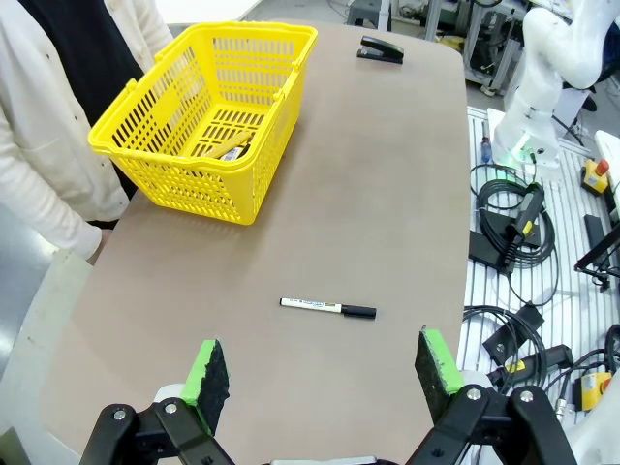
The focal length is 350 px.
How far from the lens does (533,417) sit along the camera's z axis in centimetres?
7.5

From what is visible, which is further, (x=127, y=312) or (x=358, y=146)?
(x=358, y=146)

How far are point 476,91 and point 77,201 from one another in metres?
2.44

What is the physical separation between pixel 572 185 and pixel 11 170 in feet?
4.23

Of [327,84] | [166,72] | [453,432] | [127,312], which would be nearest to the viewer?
[453,432]

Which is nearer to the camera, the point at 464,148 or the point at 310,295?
the point at 310,295

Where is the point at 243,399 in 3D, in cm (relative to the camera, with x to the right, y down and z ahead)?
(-8.6, 22.0, 42.8)

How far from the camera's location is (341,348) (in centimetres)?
46.4

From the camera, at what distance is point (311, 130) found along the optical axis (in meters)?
0.67

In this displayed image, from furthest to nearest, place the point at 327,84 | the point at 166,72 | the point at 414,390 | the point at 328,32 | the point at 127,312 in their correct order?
the point at 328,32 > the point at 327,84 > the point at 166,72 > the point at 127,312 > the point at 414,390

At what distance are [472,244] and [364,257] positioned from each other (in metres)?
0.31

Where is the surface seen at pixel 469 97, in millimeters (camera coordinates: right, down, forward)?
(1094, -935, 2088)

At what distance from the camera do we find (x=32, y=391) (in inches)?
45.24

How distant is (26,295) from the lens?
1.41 metres

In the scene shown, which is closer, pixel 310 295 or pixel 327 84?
pixel 310 295

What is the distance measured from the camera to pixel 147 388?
0.43m

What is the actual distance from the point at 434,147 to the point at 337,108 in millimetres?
218

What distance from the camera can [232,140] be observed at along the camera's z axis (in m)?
0.64

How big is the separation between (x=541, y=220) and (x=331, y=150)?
0.55 metres

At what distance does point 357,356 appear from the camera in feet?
1.50

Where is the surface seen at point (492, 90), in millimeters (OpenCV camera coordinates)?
(1281, -1003, 2064)

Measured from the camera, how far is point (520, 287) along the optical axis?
65.1 centimetres

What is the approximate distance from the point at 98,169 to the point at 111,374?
367mm
